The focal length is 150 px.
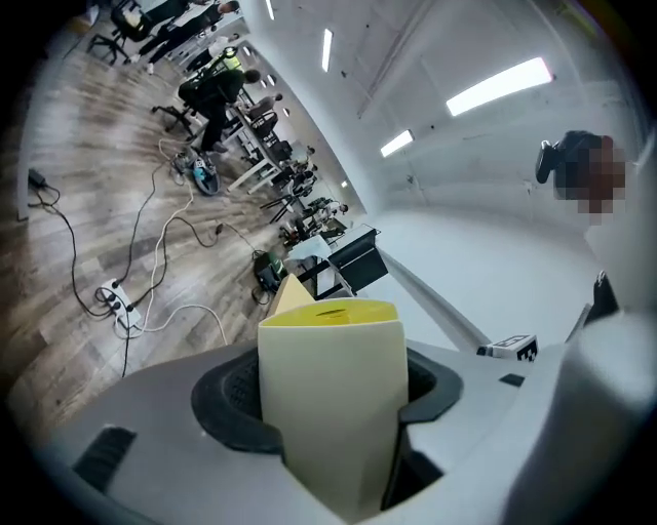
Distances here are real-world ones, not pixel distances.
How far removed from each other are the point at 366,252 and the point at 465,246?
1.21 m

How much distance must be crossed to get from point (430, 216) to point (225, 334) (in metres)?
3.33

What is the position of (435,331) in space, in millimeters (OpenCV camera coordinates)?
(921, 611, 1124)

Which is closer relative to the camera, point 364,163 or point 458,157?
point 458,157

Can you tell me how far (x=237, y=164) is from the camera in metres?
2.60

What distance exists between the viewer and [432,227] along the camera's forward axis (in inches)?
87.58

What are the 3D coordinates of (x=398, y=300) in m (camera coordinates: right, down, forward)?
(0.796, 0.455, 1.663)

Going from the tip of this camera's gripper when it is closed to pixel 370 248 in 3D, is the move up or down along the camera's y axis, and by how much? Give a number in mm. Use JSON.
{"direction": "up", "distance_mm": 188}

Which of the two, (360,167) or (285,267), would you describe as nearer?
(285,267)

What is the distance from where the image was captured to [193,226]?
1015 millimetres

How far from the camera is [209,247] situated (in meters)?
1.10

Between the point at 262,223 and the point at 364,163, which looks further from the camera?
the point at 364,163

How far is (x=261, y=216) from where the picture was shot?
8.270ft

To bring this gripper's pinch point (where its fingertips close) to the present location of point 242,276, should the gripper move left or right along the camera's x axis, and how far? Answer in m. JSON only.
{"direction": "left", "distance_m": 0.809}

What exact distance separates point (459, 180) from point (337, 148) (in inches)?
130.09

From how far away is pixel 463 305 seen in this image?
100.5 centimetres

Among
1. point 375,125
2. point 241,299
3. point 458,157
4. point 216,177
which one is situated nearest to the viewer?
point 241,299

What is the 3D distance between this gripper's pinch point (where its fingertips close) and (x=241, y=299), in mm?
1301

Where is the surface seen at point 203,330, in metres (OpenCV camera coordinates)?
(-0.728, 0.404, 0.714)

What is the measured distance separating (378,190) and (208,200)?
4361 millimetres

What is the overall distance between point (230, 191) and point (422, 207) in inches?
146.30

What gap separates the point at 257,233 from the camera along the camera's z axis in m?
2.07

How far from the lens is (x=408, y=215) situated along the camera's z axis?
3177mm

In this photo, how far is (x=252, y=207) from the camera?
233.3cm

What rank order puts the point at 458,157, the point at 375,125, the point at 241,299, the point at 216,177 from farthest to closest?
1. the point at 375,125
2. the point at 458,157
3. the point at 216,177
4. the point at 241,299

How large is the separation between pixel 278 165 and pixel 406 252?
235.0 centimetres

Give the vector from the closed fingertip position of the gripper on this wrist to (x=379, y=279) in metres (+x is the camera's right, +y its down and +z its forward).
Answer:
(0.720, 0.210, 2.082)
